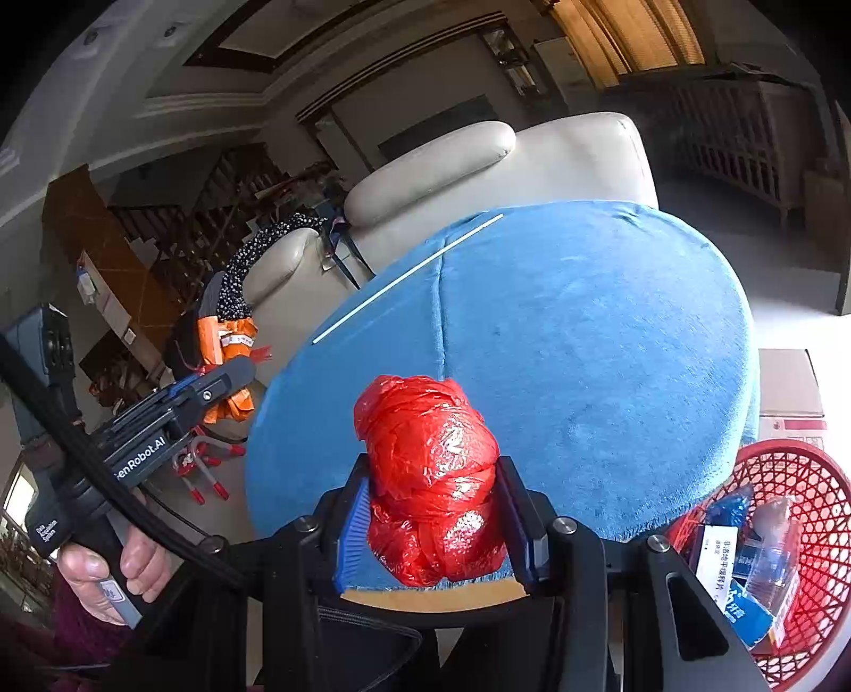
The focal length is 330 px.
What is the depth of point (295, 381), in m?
0.645
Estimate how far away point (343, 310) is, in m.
0.811
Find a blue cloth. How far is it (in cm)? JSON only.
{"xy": [595, 330], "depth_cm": 32.5}
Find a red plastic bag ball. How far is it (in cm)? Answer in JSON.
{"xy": [432, 452], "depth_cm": 10.0}
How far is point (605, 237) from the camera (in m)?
0.449
